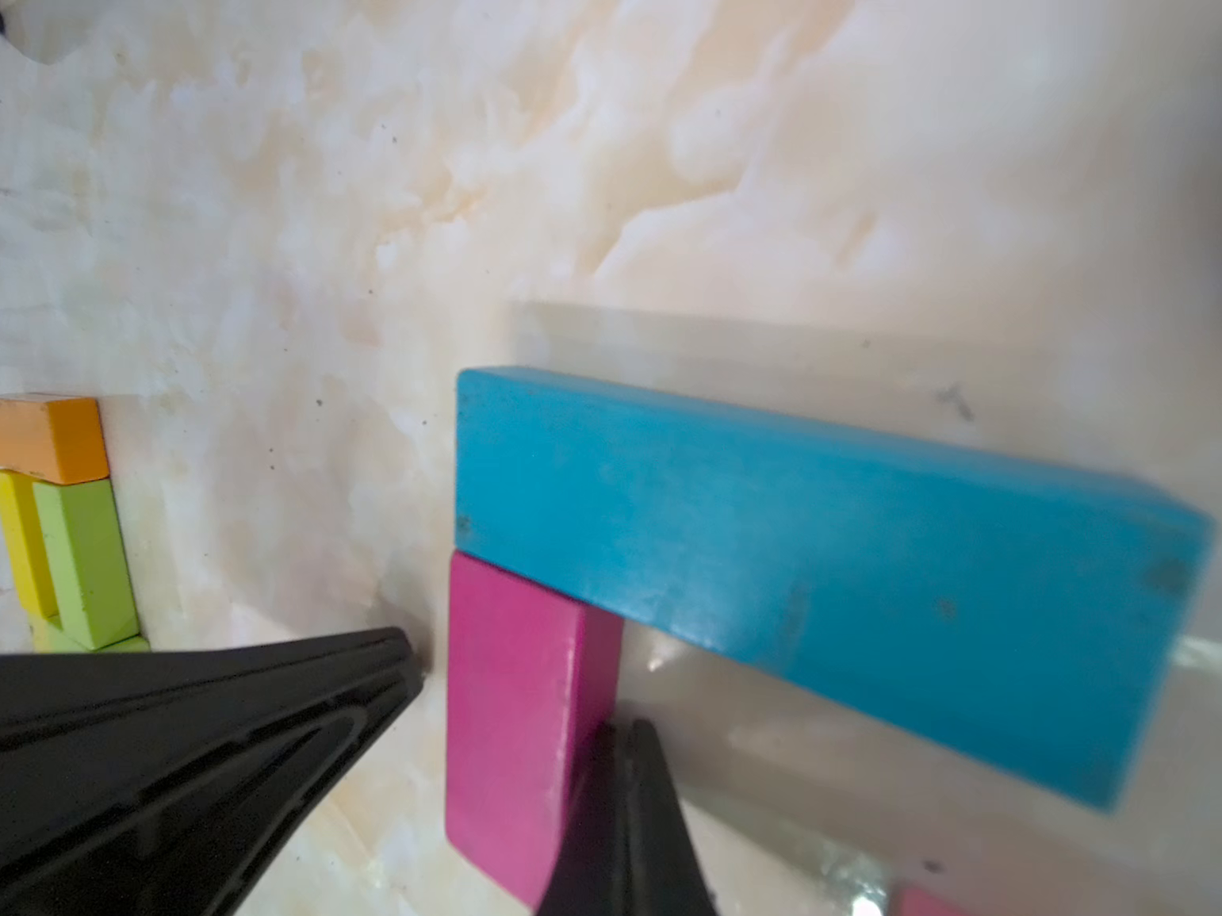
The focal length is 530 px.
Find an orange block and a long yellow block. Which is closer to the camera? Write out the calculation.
Orange block: at (41, 427), depth ≈ 19.2 cm
Long yellow block: at (9, 484), depth ≈ 21.8 cm
Depths: 19.2 < 21.8
Closer: orange block
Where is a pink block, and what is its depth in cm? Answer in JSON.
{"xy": [533, 652], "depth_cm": 8.4}
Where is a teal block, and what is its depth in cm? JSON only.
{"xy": [966, 589], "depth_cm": 5.5}
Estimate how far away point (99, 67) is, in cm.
15.9
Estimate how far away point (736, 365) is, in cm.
7.8
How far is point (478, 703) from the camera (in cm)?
9.3
